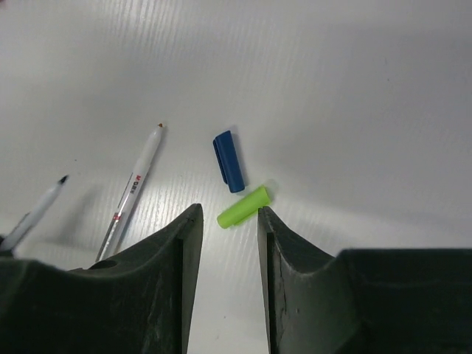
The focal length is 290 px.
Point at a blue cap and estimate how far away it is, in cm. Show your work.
Position in the image: (223, 144)
Endpoints: (220, 134), (236, 192)
Span in pixels = √((236 - 220)² + (192 - 134)²) = 60 px
Real span ≈ 4.0 cm
Distance from the camera = focal length · real span / span in pixels = 290 · 4.0 / 60 = 19.3 cm
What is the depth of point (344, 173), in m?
0.193
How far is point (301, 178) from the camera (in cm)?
19.8
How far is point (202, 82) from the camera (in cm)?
19.6
